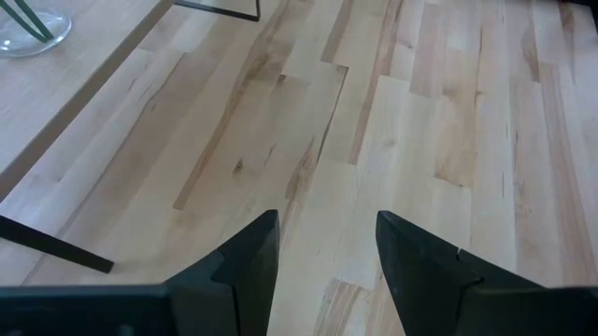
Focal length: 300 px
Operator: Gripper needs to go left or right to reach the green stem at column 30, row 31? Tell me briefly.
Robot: The green stem at column 30, row 31? left.
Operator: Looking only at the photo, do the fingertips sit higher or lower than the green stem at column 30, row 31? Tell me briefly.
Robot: The fingertips are lower in the photo.
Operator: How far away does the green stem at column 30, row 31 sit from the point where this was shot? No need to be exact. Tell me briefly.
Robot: I'd say 216 millimeters.
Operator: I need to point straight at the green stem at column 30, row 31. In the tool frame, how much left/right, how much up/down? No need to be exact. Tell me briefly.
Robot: Go 206 millimeters left and 76 millimeters up.
